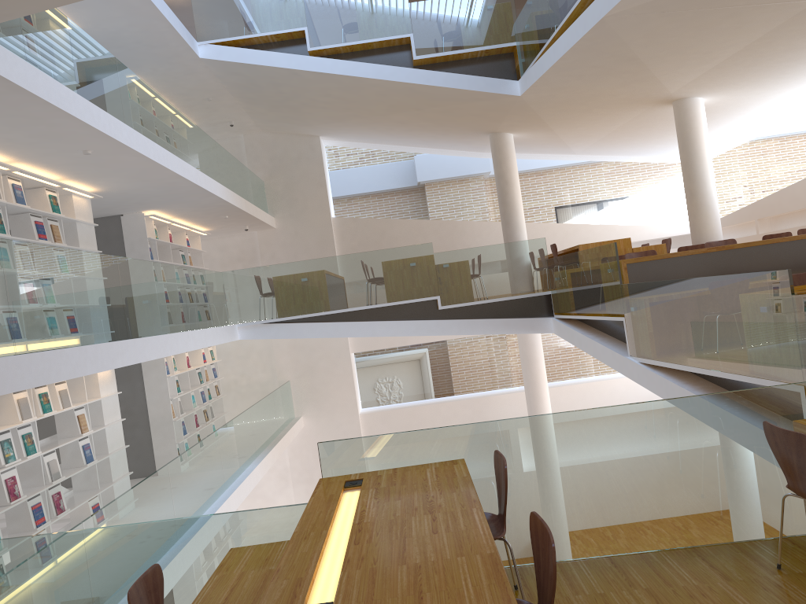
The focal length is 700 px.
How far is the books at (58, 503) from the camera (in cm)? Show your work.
Endpoints: (55, 492), (61, 514)
Actual size ≈ 22.6 cm
Apparent size = √((61 − 55)² + (514 − 492)²) = 23 px
Depth = focal length × actual size / apparent size = 700 × 22.6 / 23 = 687.8 cm
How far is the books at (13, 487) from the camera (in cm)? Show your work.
Endpoints: (9, 476), (15, 500)
Actual size ≈ 21.5 cm
Apparent size = √((15 − 9)² + (500 − 476)²) = 25 px
Depth = focal length × actual size / apparent size = 700 × 21.5 / 25 = 602.0 cm
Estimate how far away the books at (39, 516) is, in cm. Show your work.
Endpoints: (35, 503), (41, 526)
Actual size ≈ 21.9 cm
Apparent size = √((41 − 35)² + (526 − 503)²) = 24 px
Depth = focal length × actual size / apparent size = 700 × 21.9 / 24 = 638.7 cm
